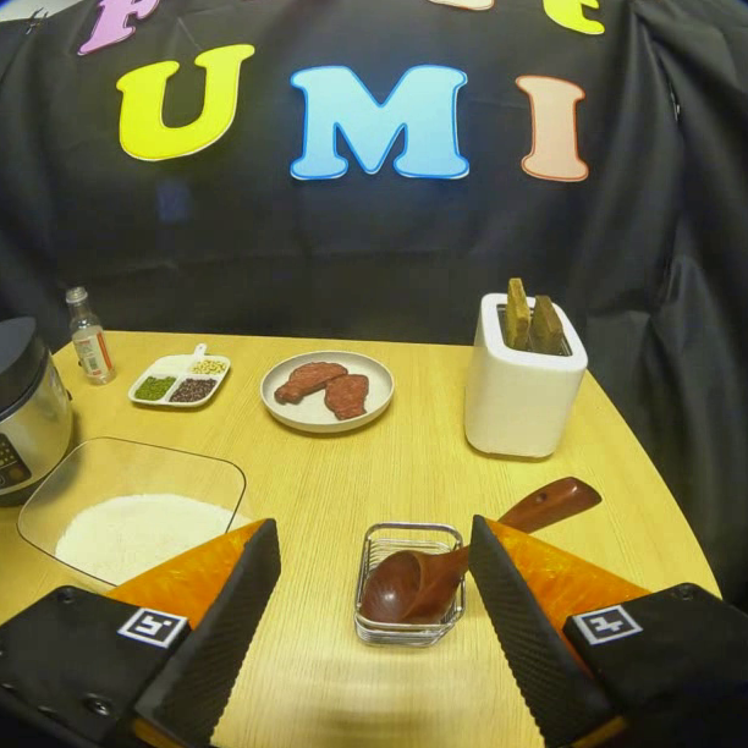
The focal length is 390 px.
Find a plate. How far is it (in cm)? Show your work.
Pixel: (380, 388)
Edges: (261, 397), (394, 388)
Size in the image = √((394 - 261)² + (397 - 388)²) = 133 px
Physical size ≈ 20.4 cm
Distance from the camera = focal length × physical size / size in the image = 390 × 20.4 / 133 = 59.8 cm
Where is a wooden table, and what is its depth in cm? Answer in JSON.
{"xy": [370, 467], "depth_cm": 45.8}
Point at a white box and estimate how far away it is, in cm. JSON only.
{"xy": [523, 400], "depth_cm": 41.8}
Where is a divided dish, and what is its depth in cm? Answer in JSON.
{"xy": [181, 381], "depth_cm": 61.3}
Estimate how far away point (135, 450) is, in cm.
46.3
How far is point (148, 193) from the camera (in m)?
0.668
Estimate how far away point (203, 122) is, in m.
0.596
